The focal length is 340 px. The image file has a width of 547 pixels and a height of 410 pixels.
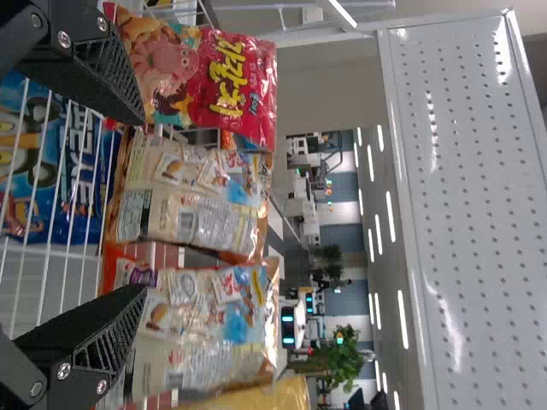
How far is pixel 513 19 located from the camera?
0.47 metres

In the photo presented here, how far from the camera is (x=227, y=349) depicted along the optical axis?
35.9 cm

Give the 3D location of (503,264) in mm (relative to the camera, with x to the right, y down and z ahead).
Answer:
(270, 73, 398)

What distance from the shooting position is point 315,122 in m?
2.38

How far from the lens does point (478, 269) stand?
0.40 m

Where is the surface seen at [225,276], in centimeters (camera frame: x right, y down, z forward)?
(-5.9, 8.3, 38.2)

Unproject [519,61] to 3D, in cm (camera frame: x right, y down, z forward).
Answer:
(32.8, -19.3, 45.3)

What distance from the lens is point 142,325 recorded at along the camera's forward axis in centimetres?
33.4

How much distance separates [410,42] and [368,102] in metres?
1.81

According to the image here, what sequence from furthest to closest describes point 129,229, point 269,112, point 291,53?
point 291,53 → point 269,112 → point 129,229

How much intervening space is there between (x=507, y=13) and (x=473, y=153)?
0.22 metres

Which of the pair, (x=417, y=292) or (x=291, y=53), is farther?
(x=291, y=53)

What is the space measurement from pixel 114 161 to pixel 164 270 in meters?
0.17

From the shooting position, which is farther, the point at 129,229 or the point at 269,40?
the point at 269,40

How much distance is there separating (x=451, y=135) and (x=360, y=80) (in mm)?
1737

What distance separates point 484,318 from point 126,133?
483mm

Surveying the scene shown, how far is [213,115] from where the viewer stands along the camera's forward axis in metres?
0.42

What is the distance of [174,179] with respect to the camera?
1.275 ft

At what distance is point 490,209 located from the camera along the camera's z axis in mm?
415

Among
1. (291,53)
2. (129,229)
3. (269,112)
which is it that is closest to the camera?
(129,229)

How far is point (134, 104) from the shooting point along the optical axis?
0.14m

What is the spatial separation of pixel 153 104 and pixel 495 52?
460 mm

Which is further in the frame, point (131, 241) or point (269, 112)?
point (269, 112)
